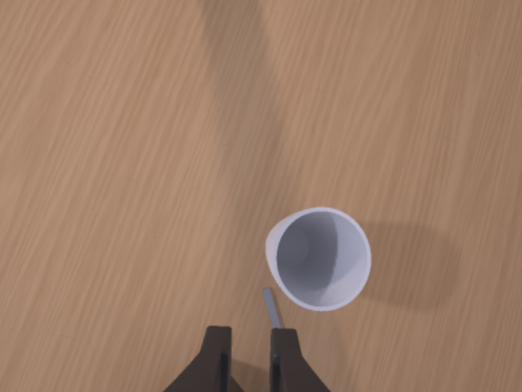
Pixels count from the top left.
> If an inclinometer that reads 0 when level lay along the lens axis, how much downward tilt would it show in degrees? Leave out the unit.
81
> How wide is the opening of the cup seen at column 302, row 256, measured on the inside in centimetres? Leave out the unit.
8
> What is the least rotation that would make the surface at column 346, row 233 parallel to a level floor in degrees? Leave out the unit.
86
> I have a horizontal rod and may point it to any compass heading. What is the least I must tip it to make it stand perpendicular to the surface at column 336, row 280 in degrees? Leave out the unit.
6
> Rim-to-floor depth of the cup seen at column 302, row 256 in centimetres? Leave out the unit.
13
